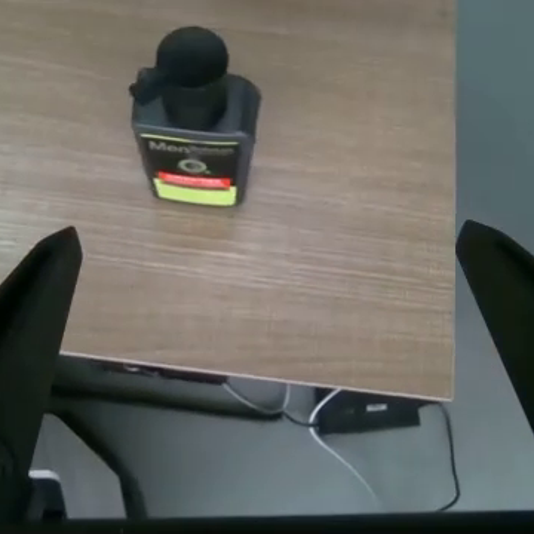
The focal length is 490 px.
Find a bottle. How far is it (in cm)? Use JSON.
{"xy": [195, 111], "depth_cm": 22.5}
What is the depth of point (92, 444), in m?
0.947
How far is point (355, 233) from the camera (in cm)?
33.6
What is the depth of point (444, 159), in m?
0.355
